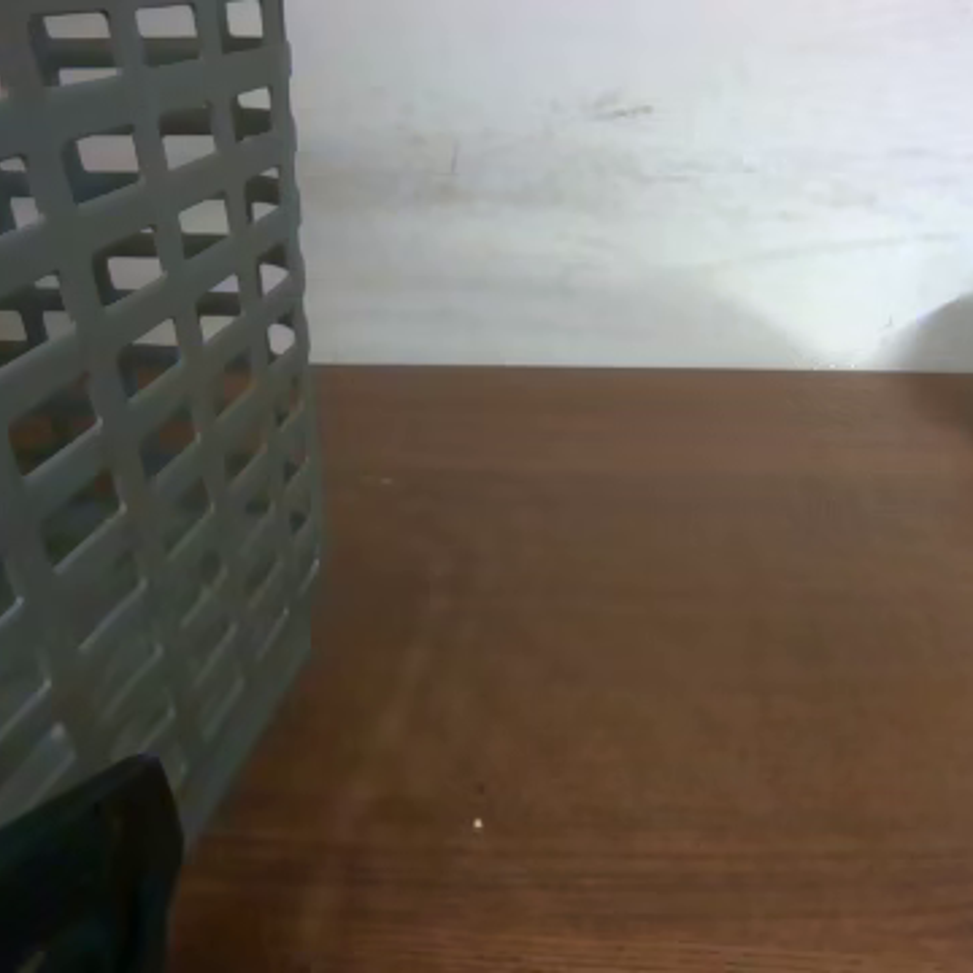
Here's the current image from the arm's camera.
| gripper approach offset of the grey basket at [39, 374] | 8.6cm |
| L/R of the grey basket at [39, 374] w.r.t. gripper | left |
